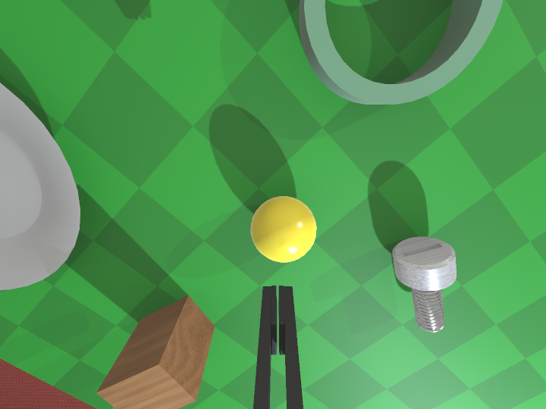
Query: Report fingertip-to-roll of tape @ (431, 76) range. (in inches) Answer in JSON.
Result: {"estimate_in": 5.5}
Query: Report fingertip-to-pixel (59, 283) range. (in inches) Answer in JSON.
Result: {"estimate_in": 7.8}
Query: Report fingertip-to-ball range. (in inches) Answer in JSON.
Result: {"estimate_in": 1.7}
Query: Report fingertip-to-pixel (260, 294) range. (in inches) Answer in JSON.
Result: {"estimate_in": 4.0}
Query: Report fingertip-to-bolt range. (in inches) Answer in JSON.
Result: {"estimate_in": 4.2}
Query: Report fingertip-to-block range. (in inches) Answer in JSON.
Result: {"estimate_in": 3.9}
